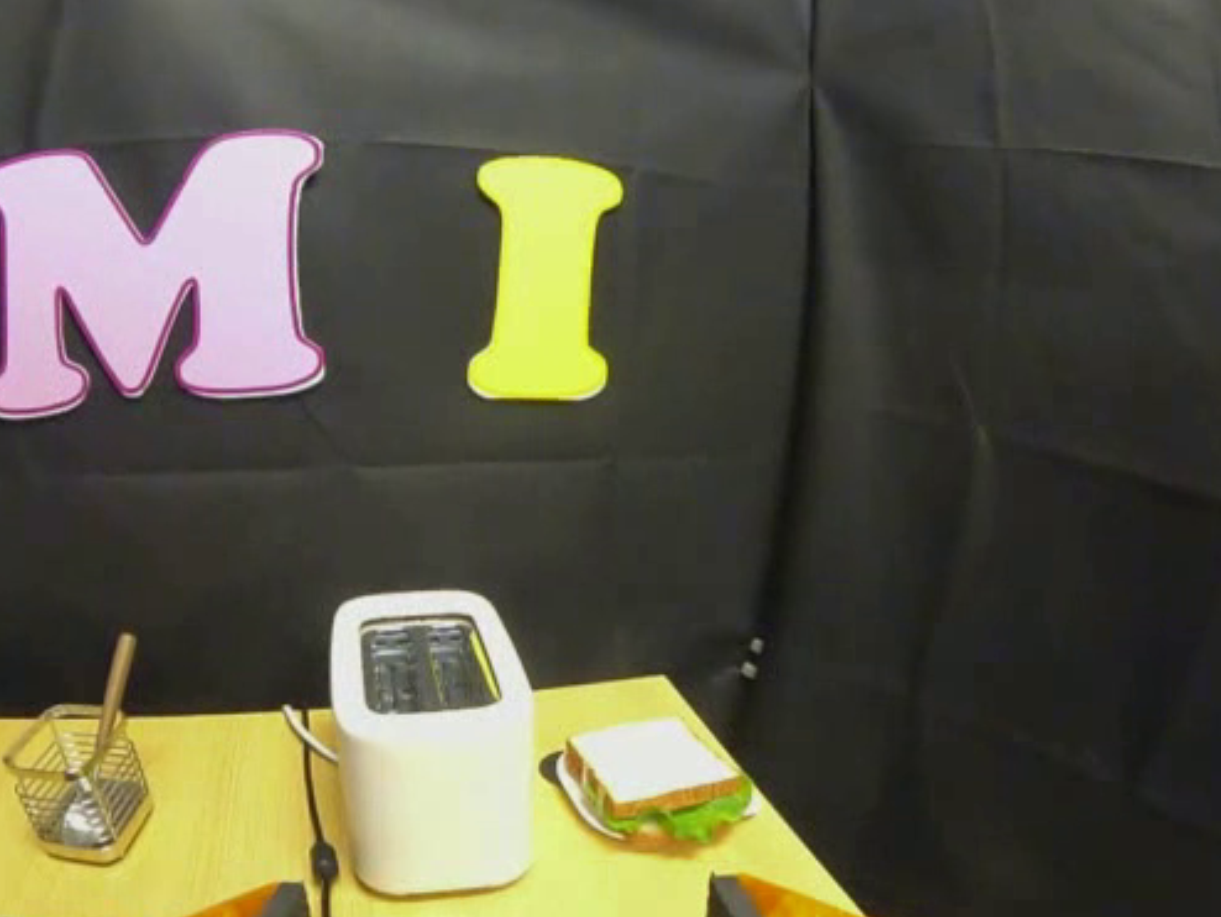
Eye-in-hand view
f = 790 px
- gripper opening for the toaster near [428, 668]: 4 inches.
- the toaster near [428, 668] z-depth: 21 inches.
